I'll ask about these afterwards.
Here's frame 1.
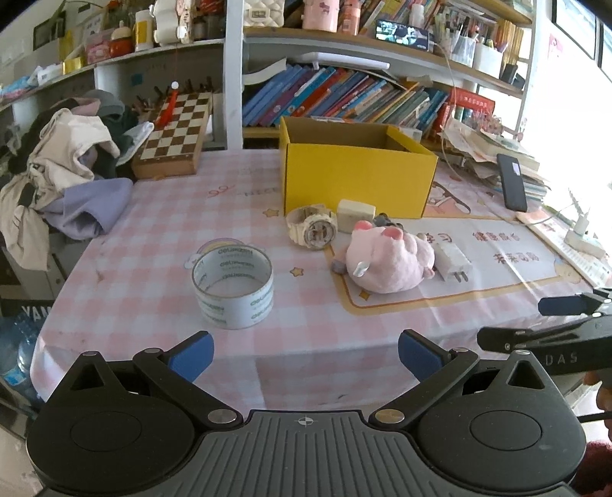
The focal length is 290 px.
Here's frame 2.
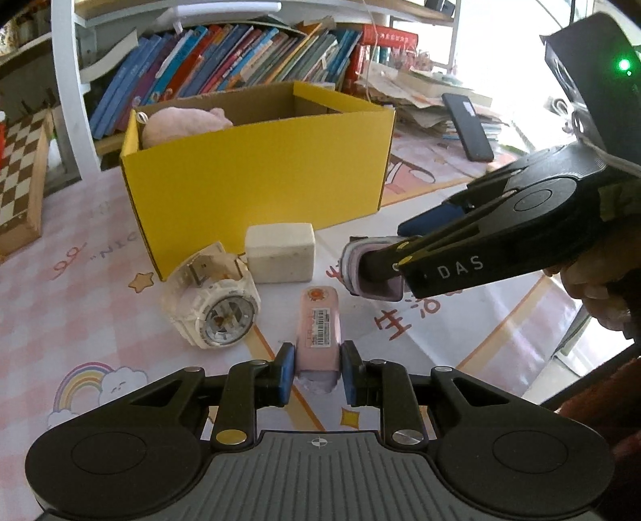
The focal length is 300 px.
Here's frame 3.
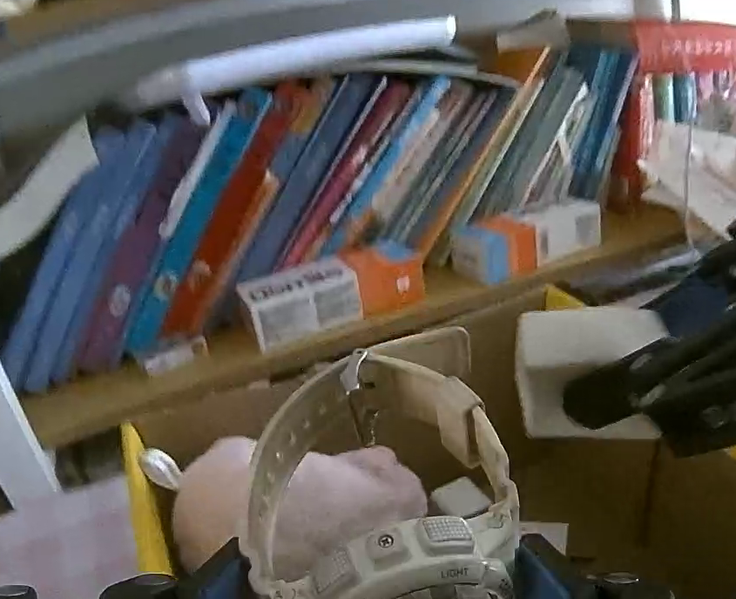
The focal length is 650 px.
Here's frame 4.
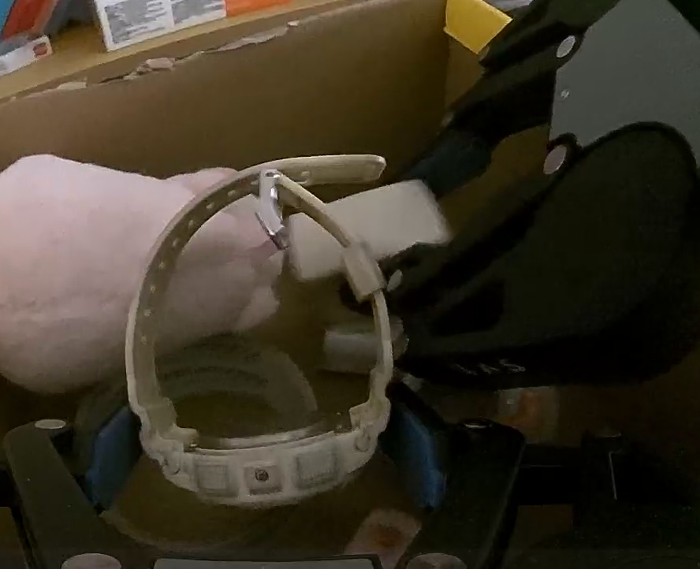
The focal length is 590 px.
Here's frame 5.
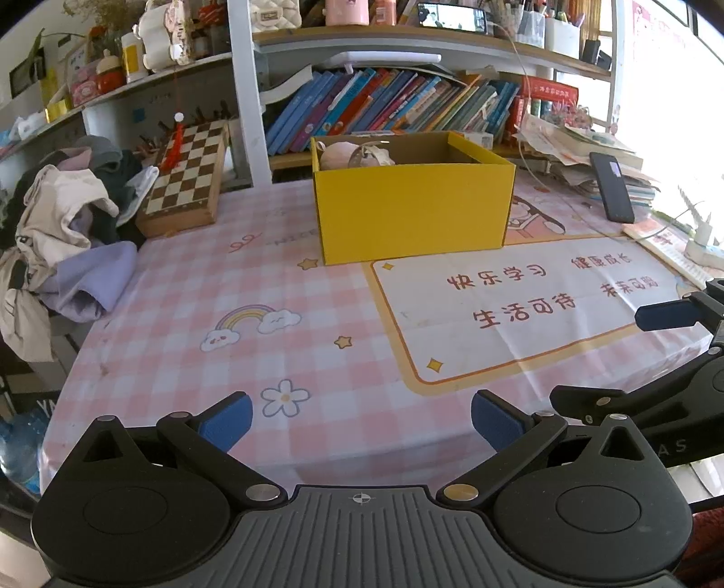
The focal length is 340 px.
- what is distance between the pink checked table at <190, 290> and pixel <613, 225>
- 70.6 centimetres
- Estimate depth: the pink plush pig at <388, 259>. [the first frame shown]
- 26.8 centimetres
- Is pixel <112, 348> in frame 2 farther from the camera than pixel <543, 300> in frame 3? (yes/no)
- No
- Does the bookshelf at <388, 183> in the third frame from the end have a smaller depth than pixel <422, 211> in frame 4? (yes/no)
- No
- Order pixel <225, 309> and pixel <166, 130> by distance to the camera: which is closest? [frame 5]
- Pixel <225, 309>
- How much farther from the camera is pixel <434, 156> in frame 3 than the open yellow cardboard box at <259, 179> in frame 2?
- 33.5 centimetres
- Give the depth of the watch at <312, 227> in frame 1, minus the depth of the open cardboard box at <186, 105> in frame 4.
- 14.5 centimetres
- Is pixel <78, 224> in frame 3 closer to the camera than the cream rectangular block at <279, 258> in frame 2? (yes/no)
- No
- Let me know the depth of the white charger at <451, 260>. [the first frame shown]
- 33.9 centimetres
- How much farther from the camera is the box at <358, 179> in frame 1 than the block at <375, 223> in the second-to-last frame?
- 21.2 centimetres
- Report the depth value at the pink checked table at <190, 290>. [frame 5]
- 37.6 centimetres
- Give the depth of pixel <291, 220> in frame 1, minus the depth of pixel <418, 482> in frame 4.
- 29.7 centimetres
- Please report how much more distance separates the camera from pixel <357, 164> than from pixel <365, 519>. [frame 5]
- 36.5 centimetres
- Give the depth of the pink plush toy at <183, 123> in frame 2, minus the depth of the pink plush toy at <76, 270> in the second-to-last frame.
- 12.7 centimetres
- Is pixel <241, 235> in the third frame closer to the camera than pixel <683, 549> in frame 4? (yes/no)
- No
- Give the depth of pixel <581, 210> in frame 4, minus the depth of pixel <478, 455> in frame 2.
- 5.6 centimetres
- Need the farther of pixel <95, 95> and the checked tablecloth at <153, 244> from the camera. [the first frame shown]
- Pixel <95, 95>
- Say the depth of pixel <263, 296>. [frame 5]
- 36.0 centimetres
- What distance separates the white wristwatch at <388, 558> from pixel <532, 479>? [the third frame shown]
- 28.0 centimetres
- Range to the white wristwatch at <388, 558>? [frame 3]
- 11.2 centimetres
